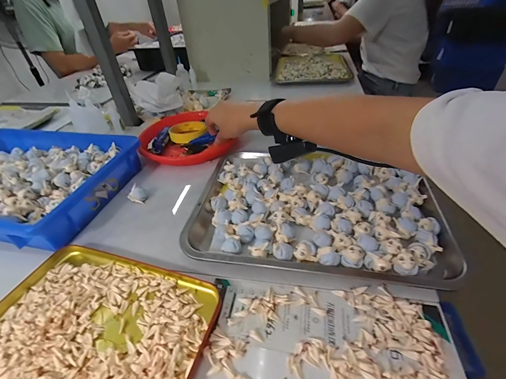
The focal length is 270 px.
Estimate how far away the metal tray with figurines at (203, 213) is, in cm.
40.9
